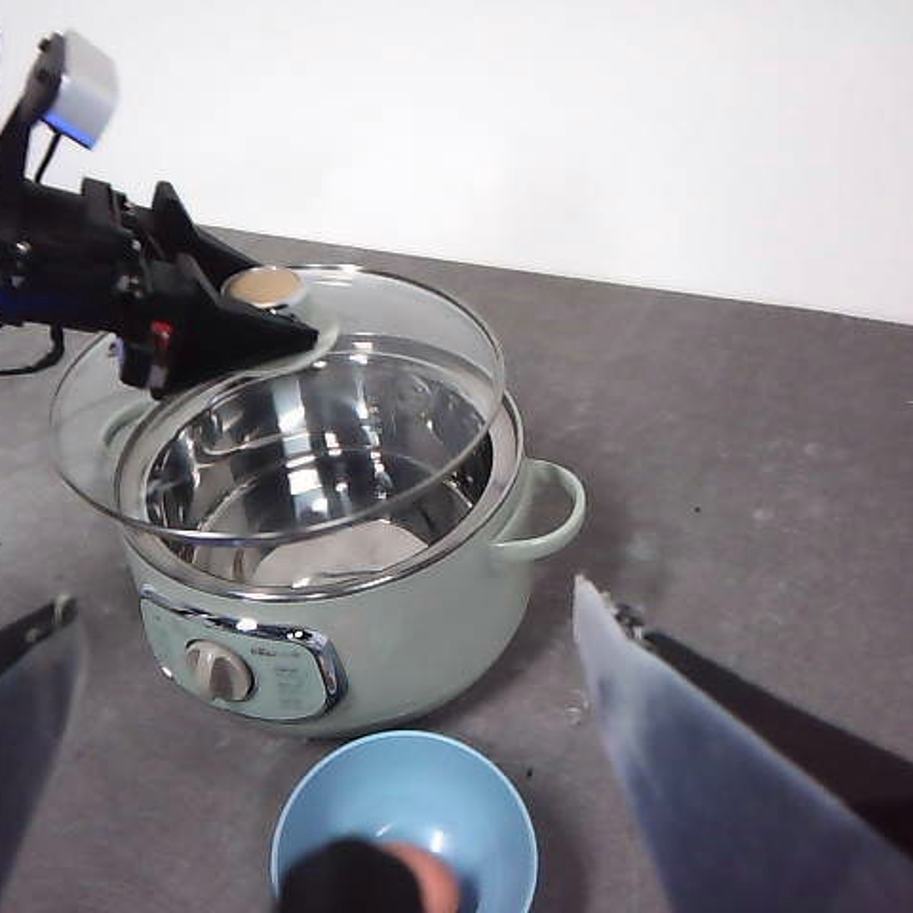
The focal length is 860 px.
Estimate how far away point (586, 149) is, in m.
0.769
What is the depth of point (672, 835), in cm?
10.6
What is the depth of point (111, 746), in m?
0.514
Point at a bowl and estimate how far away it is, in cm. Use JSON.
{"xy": [425, 790], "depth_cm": 43.7}
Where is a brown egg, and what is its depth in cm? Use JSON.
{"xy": [438, 883], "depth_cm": 39.2}
